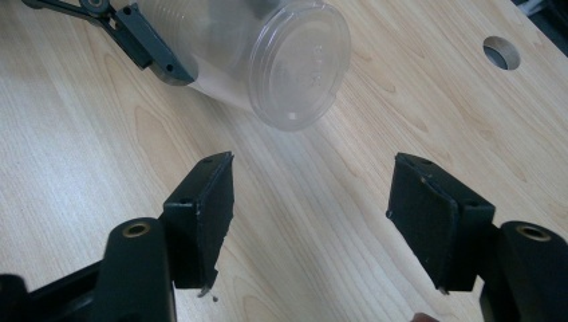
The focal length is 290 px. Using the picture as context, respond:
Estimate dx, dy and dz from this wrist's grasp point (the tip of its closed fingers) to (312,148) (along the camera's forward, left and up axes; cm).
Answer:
(14.5, -1.7, 1.7)

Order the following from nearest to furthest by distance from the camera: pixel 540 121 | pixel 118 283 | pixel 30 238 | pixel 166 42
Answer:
pixel 118 283
pixel 166 42
pixel 30 238
pixel 540 121

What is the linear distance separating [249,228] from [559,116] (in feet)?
1.212

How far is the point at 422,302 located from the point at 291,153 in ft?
0.523

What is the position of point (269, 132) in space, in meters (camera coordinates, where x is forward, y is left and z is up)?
(0.255, 0.012, 0.025)

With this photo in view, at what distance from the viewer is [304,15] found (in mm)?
100

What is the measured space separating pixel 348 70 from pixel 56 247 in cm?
28.5

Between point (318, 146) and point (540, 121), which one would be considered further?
point (540, 121)

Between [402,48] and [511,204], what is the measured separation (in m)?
0.191

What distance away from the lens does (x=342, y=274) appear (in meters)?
0.226

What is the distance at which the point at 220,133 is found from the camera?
0.247 meters

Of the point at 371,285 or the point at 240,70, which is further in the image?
the point at 371,285

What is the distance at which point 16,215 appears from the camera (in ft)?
0.653

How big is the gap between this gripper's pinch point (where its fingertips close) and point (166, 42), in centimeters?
8.8

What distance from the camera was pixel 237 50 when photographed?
0.357 feet

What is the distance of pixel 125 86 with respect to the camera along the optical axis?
9.63 inches

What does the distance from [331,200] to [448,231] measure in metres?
0.175

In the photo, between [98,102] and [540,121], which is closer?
[98,102]

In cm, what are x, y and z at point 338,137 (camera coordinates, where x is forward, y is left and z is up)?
(26.6, -5.0, 2.1)

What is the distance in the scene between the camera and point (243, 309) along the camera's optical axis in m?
0.205

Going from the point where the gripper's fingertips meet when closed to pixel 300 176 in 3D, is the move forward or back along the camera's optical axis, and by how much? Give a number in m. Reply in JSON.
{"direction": "forward", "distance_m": 0.135}

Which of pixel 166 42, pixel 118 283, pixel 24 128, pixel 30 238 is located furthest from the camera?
pixel 24 128

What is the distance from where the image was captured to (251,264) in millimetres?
216

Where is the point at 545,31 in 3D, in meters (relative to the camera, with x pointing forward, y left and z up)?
(1.338, -1.210, 0.594)

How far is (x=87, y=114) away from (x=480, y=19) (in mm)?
446

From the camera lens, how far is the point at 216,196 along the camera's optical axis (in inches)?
3.23

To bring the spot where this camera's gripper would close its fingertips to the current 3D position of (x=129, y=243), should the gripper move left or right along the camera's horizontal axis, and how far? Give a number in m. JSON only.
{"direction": "left", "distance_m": 0.042}
